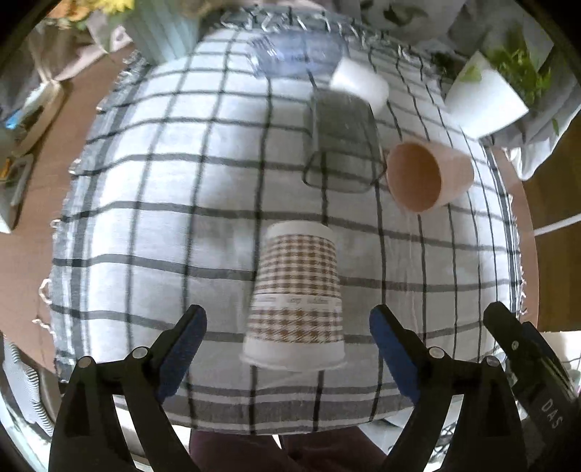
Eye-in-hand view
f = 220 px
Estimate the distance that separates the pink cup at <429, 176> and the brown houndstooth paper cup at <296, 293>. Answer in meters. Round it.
0.17 meters
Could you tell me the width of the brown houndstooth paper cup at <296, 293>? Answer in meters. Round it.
0.06 meters
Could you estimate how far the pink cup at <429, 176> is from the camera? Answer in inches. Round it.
7 inches
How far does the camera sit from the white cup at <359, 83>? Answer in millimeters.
178 millimeters
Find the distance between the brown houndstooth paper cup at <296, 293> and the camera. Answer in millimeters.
128 millimeters
